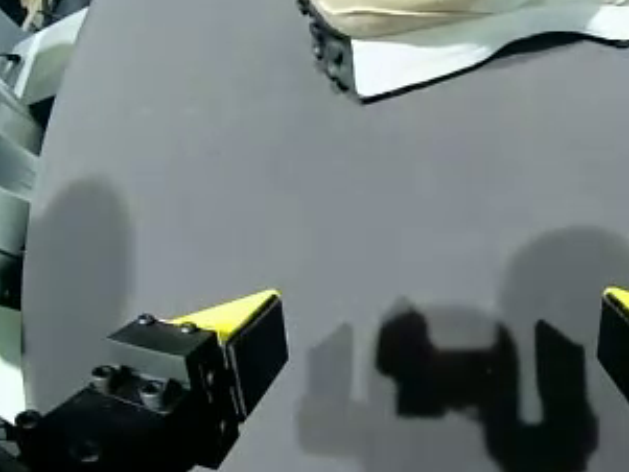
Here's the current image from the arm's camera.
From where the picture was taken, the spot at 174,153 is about 28.0 centimetres away.
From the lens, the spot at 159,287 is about 26.2 centimetres away.
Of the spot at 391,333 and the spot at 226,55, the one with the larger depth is the spot at 226,55.
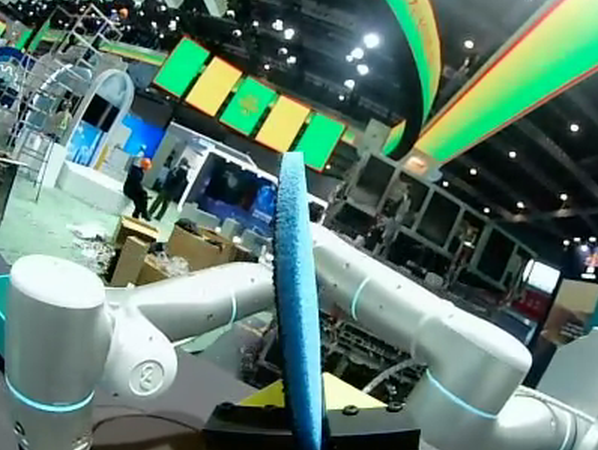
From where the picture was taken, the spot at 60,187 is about 451.4 centimetres away.
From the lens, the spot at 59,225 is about 328.4 centimetres away.
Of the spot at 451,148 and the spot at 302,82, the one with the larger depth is the spot at 302,82.
